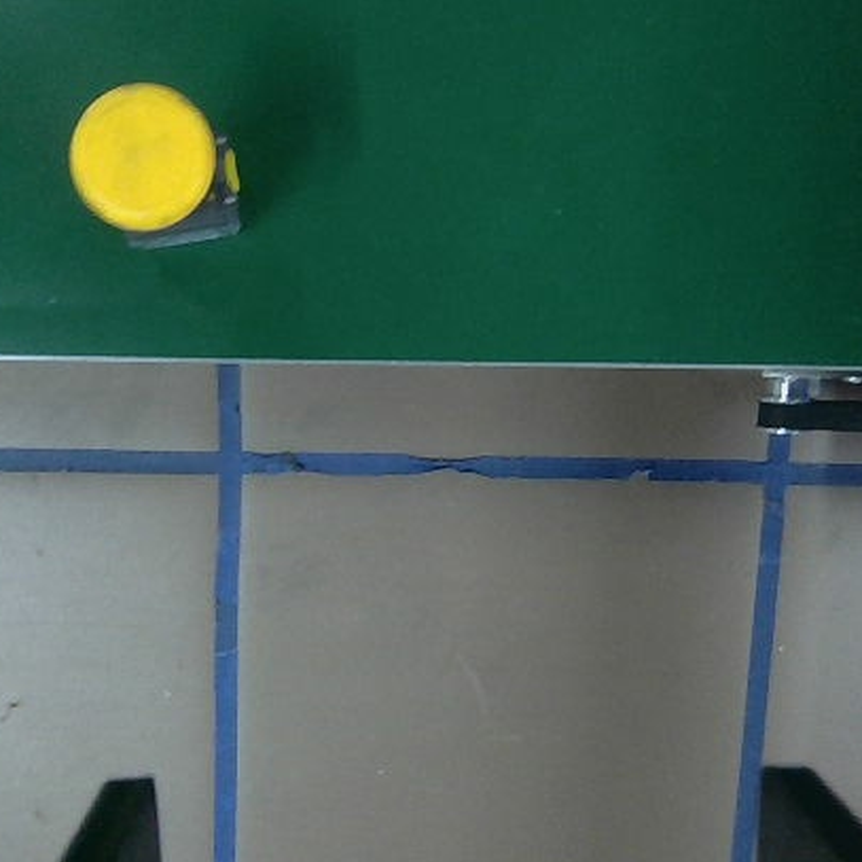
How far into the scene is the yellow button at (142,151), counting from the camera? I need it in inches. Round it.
11
